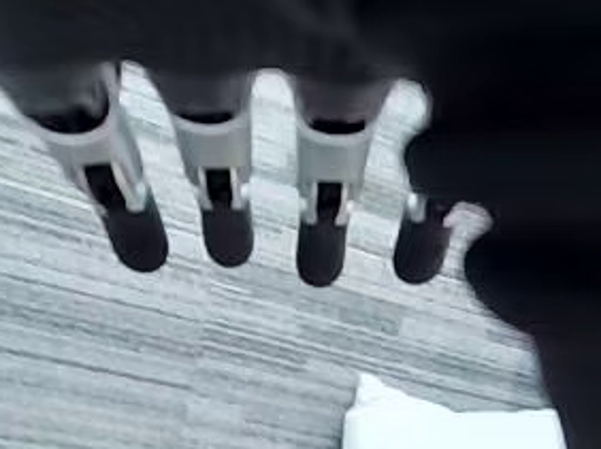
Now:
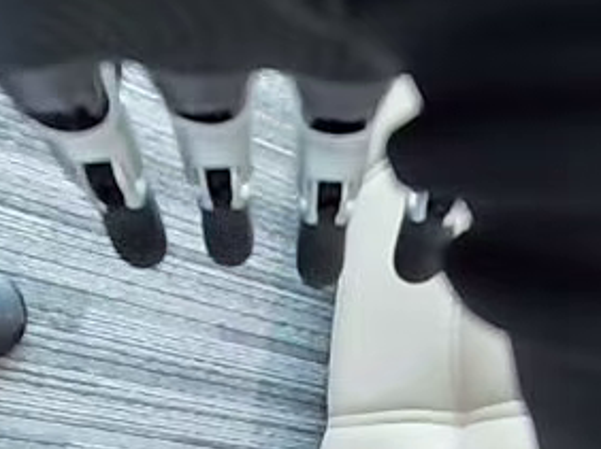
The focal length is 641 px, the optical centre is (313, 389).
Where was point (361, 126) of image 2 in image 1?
on the gripper
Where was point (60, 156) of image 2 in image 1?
on the gripper
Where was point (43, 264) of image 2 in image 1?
[376, 285]
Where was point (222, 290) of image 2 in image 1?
hidden
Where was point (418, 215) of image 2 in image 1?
on the gripper
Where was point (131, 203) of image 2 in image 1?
on the gripper
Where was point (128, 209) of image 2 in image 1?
on the gripper
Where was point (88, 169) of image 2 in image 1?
on the gripper
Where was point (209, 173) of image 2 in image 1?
on the gripper
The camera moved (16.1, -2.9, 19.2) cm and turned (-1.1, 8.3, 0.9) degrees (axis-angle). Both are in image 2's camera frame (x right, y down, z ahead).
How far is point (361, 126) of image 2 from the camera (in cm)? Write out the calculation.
Match in image 1: it moves with the camera, so can't triangulate
Depth by eye ≈ 12.2 cm
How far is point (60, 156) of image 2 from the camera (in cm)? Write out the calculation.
Match in image 1: it moves with the camera, so can't triangulate
Depth by eye ≈ 13.0 cm
